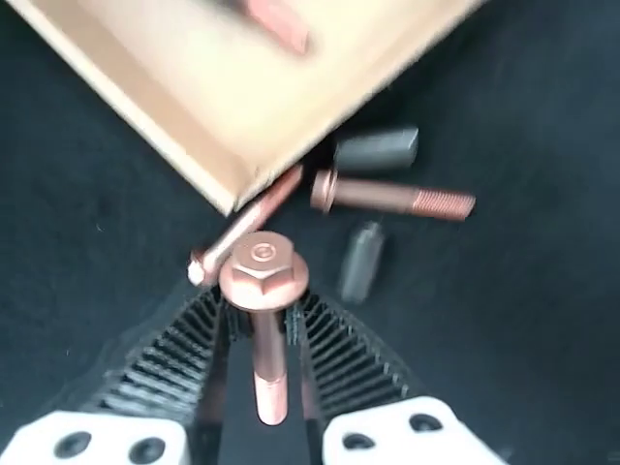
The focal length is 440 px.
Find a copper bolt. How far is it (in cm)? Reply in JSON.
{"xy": [354, 193], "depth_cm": 19.4}
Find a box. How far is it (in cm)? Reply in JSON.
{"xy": [231, 107], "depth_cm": 18.6}
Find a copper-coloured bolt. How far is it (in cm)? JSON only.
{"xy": [263, 276], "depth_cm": 11.1}
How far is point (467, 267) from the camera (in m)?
0.211
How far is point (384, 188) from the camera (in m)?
0.195
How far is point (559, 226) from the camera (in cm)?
20.2
